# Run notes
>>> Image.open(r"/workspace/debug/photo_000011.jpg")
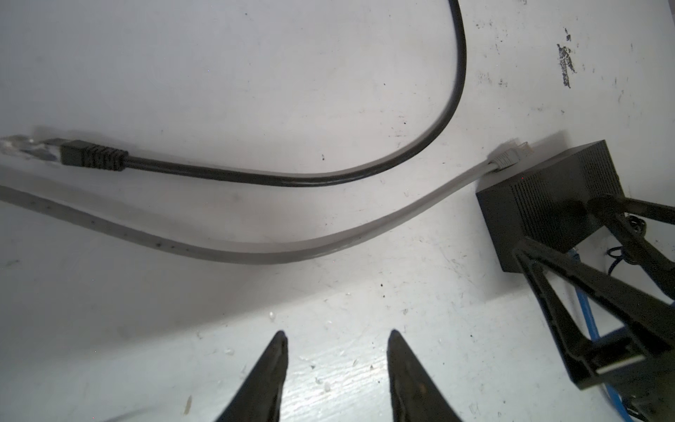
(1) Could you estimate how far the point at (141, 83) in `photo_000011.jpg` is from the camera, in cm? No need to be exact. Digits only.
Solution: 14
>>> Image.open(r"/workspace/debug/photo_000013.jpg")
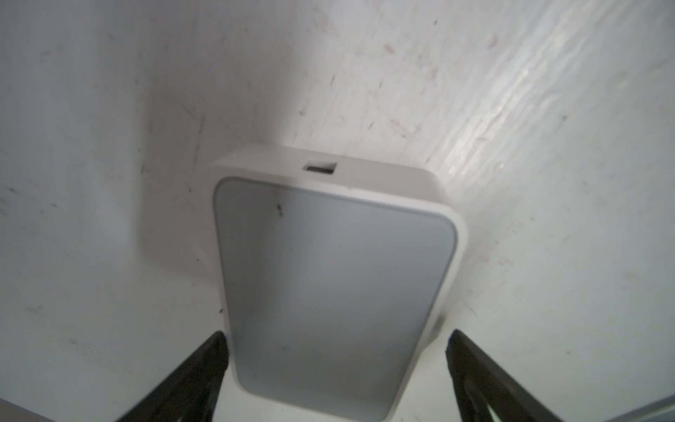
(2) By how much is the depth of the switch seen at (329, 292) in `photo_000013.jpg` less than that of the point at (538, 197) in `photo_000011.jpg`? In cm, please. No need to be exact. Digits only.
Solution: 11
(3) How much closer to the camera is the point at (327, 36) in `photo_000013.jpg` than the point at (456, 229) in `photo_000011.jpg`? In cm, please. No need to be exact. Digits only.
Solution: 13
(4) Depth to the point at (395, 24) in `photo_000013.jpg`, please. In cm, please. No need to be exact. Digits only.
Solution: 6
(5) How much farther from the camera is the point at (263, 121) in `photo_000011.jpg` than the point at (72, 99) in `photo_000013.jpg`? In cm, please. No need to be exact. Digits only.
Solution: 7
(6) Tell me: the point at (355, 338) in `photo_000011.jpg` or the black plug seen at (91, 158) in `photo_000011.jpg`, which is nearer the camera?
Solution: black plug seen at (91, 158) in `photo_000011.jpg`
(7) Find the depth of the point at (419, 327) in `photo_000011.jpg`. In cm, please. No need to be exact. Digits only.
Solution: 17
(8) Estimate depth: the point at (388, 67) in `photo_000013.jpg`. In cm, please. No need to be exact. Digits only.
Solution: 6
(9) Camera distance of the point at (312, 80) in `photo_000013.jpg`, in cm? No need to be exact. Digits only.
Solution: 7
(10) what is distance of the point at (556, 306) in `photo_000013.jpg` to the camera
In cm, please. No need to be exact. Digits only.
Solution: 9
